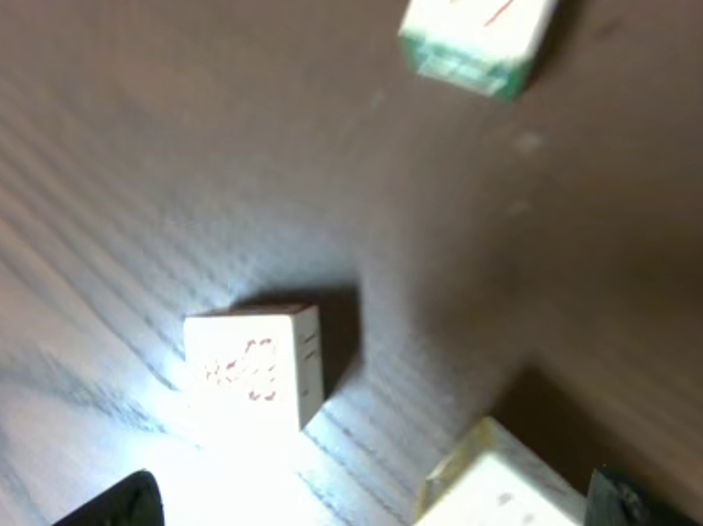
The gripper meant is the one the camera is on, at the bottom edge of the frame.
Depth of the green-trimmed cube near (479,36) from the viewer?
Options: 13.0 centimetres | 23.8 centimetres | 43.5 centimetres
13.0 centimetres
Depth of the plain white cube near (255,369) from the viewer?
Options: 7.1 centimetres | 14.7 centimetres
14.7 centimetres
I want to point straight at the green-trimmed cube near (479,36). In my camera view, up or down?
Options: down | up
up
Which direction and how far sideways to align the fingertips with the green-trimmed cube near (479,36)?
Options: right by 2.6 centimetres | left by 2.6 centimetres
right by 2.6 centimetres
Which direction, left or right, aligns the end effector with the plain white cube near (255,369)?
Options: right | left
left
